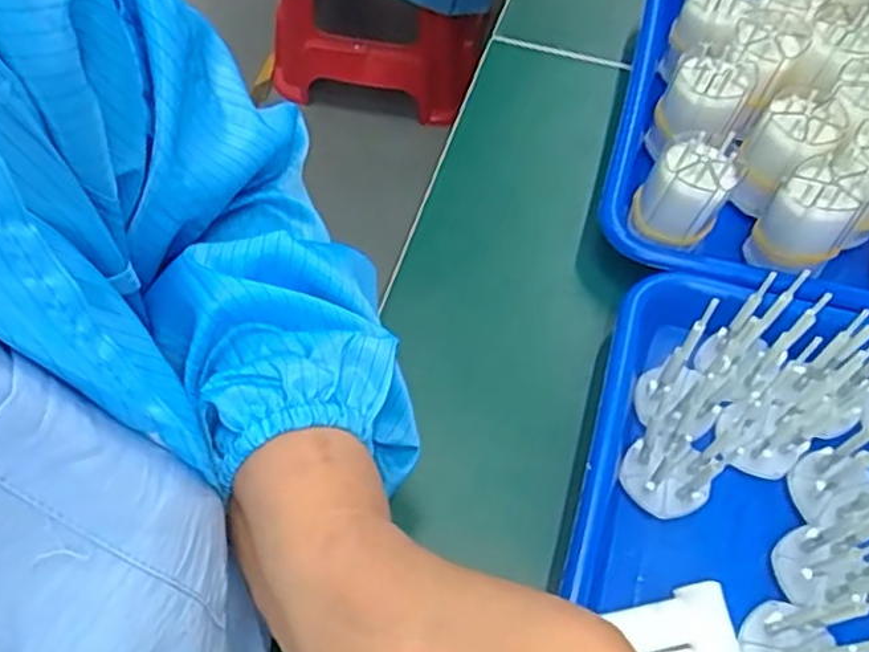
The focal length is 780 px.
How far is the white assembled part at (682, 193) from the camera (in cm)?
39.5
